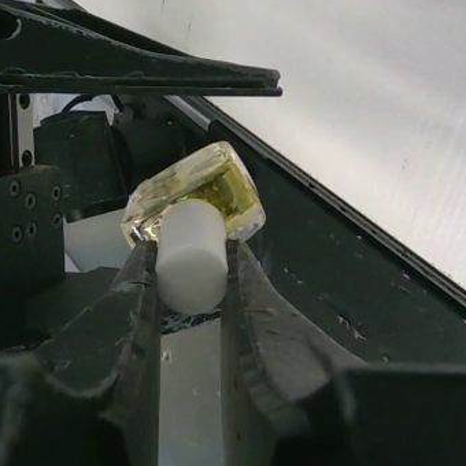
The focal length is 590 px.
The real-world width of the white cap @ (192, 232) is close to 1.4 centimetres.
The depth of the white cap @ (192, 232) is 13.0 centimetres.
